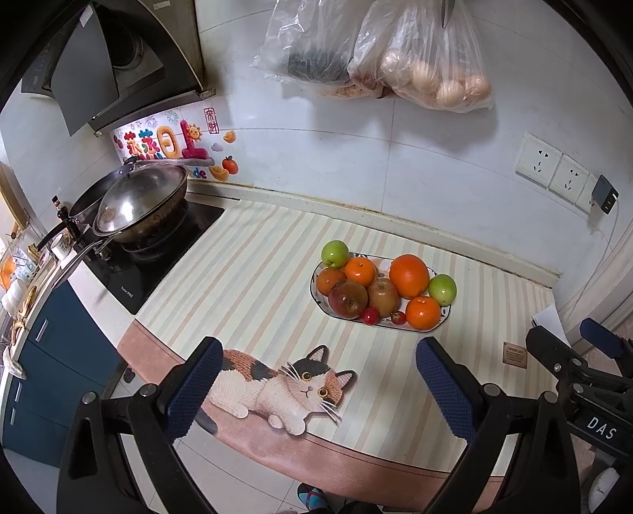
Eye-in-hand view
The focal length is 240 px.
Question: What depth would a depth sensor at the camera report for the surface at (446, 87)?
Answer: The image puts the surface at (446, 87) at a depth of 235 mm.

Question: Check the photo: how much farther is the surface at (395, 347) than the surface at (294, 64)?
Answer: From the camera, the surface at (395, 347) is more distant than the surface at (294, 64) by 141 mm.

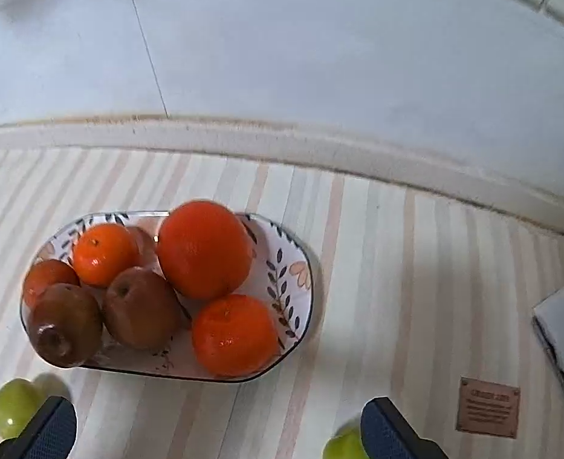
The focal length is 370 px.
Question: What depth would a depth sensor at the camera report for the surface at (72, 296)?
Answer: The image puts the surface at (72, 296) at a depth of 247 mm.

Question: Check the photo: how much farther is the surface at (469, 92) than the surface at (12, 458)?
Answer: From the camera, the surface at (469, 92) is more distant than the surface at (12, 458) by 252 mm.

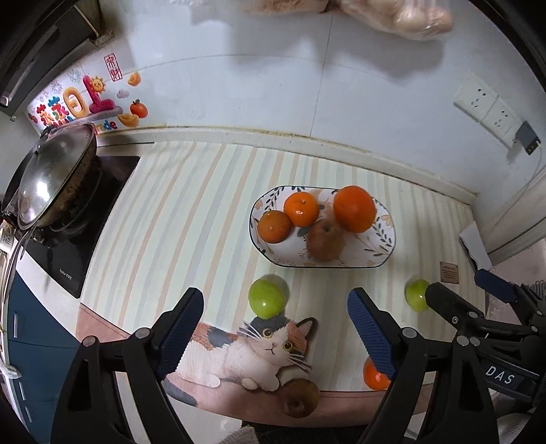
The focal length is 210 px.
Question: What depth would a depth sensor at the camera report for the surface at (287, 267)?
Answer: The image puts the surface at (287, 267) at a depth of 355 mm.

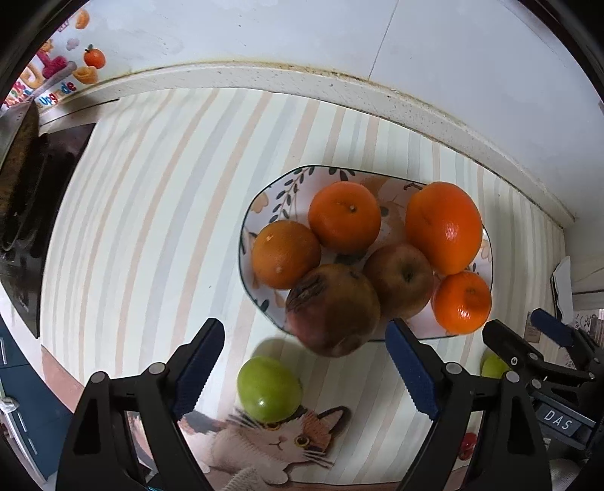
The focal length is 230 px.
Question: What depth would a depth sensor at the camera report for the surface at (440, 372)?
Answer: The image puts the surface at (440, 372) at a depth of 69 mm.

